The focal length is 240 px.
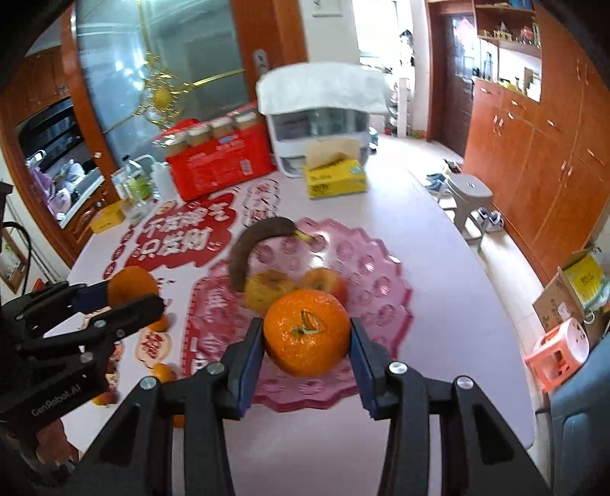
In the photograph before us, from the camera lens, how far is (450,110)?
2047mm

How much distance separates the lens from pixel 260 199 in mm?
556

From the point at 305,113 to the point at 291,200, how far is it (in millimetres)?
221

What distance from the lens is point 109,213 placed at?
0.616 meters

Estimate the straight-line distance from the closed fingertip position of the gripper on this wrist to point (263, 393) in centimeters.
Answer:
13.1

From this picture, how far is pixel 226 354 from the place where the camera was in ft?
0.286

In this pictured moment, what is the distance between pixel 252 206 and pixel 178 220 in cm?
21.7

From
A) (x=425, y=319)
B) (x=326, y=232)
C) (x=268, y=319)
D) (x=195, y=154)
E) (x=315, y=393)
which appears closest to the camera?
(x=268, y=319)

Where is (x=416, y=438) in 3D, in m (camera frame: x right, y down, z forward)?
(0.030, 0.047, 0.044)

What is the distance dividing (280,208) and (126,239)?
0.492 m

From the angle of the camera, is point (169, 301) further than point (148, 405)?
Yes

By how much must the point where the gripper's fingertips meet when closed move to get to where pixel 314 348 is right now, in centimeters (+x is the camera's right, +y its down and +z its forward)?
(0.3, 0.0, -3.5)

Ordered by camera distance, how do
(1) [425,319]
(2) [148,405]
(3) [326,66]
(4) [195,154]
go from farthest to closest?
1. (4) [195,154]
2. (3) [326,66]
3. (1) [425,319]
4. (2) [148,405]

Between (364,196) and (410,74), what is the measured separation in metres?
3.016

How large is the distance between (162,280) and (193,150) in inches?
13.70

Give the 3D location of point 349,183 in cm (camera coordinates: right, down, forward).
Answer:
(9.7, -17.7, 49.6)

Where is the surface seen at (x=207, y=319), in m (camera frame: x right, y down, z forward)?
(-0.128, 0.073, 0.278)

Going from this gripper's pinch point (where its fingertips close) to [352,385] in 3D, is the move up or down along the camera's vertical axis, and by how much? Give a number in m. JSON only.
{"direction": "down", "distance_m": 0.083}

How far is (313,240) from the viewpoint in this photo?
0.363 m

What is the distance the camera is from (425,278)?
0.347 m

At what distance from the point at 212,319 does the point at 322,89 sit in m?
0.505

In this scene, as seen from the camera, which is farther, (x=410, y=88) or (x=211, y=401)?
(x=410, y=88)

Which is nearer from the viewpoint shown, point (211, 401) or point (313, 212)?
point (211, 401)

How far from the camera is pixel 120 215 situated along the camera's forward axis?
0.624 metres

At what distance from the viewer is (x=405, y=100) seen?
2.305m

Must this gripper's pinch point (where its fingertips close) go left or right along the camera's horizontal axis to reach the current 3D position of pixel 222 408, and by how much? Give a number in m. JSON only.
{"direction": "left", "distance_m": 0.029}

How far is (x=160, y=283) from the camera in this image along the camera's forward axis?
0.414 metres
